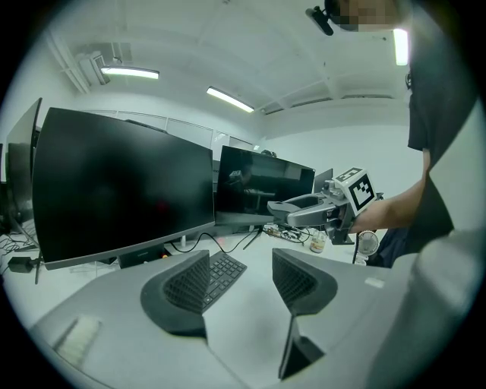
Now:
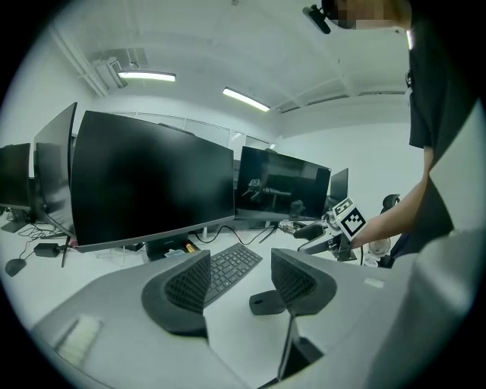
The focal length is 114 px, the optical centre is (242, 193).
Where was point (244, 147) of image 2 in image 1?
[225, 147]
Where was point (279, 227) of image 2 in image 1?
[263, 230]
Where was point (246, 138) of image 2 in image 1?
[229, 139]
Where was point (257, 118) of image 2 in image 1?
[240, 119]
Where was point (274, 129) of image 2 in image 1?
[258, 130]
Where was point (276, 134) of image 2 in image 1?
[259, 135]
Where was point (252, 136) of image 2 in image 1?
[235, 137]
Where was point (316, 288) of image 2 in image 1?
on the gripper
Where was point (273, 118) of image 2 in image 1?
[257, 119]
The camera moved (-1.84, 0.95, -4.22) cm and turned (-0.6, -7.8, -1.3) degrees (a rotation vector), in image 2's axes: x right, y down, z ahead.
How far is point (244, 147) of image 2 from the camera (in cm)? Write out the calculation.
Same point in image 1: (225, 147)
Lens distortion: small
With the camera's turn undone = (225, 147) rotated by (0.6, 7.8, 1.3) degrees = (242, 146)
Shift in x = 242 - 244 = -2 px, too small to triangulate
Depth ≈ 51.5 cm
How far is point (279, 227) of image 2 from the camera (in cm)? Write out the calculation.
Same point in image 1: (263, 230)
Lens distortion: small
With the camera's turn undone = (263, 230) rotated by (0.6, 7.8, 1.3) degrees = (279, 231)
Shift in y = 231 - 227 = 4 px, too small to triangulate
Depth ≈ 74.8 cm
